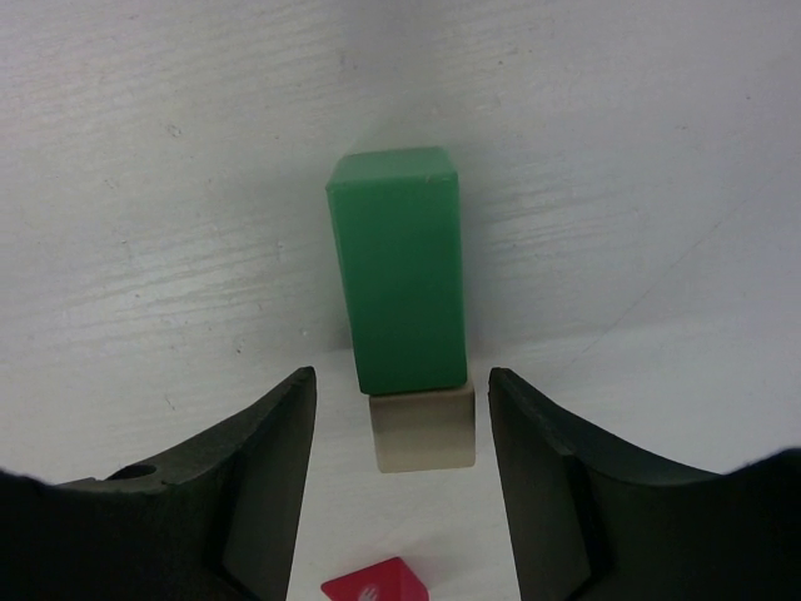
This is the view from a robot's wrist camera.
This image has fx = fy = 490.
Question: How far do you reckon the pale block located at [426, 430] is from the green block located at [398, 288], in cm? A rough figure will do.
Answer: 4

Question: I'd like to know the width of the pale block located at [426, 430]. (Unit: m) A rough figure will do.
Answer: 0.03

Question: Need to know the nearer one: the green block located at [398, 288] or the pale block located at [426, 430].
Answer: green block

